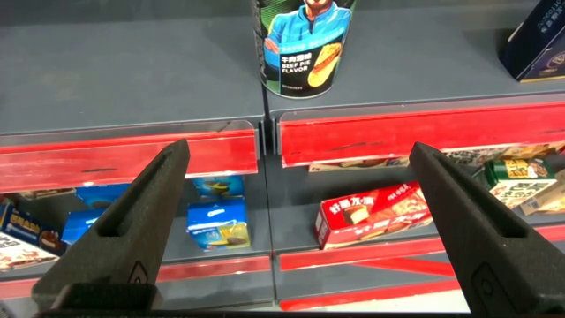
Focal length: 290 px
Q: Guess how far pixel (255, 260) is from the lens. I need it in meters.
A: Around 0.569 m
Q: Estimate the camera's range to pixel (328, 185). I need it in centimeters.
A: Around 64.4 cm
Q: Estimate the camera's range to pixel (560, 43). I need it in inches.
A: Around 8.7 in
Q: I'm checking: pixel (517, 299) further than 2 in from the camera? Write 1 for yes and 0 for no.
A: 1
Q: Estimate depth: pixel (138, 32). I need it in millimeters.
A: Around 286 mm
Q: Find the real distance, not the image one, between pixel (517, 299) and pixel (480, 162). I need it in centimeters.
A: Around 61.2 cm
